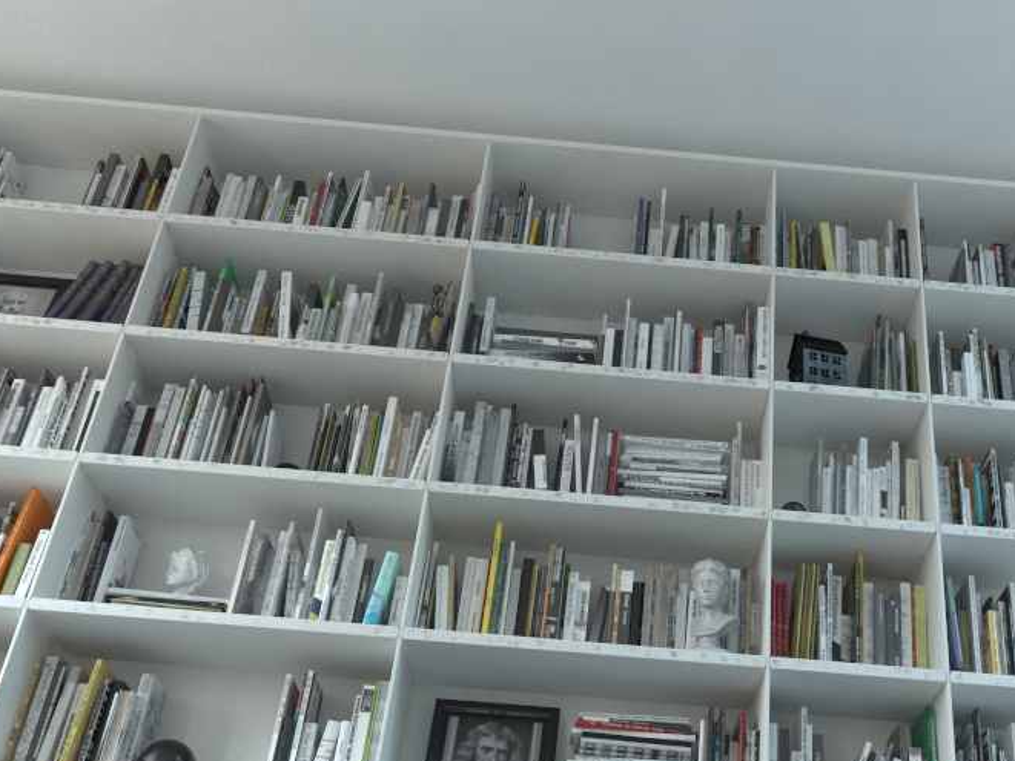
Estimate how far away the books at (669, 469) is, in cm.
360.5
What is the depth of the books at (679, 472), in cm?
361.5
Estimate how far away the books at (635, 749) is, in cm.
316.5
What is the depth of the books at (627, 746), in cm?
317.4
